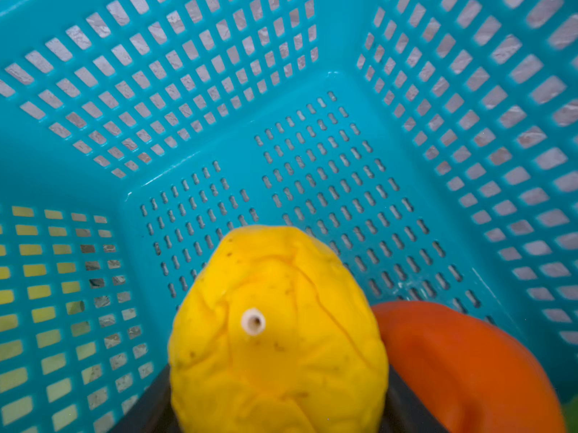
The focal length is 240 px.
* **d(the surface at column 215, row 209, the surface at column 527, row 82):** 0.17 metres
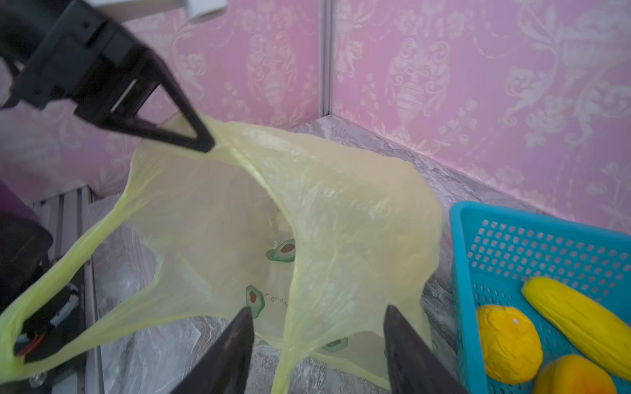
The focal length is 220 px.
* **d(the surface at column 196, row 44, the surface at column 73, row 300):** 0.52 metres
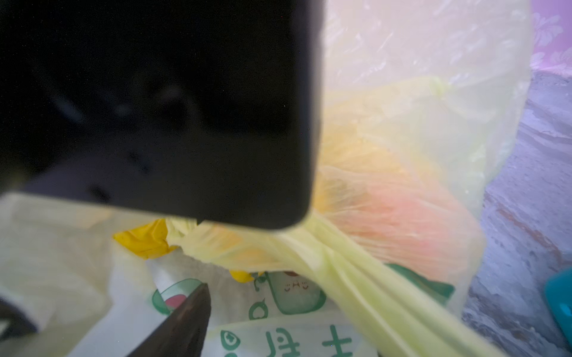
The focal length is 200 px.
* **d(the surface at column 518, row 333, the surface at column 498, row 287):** 0.03 metres
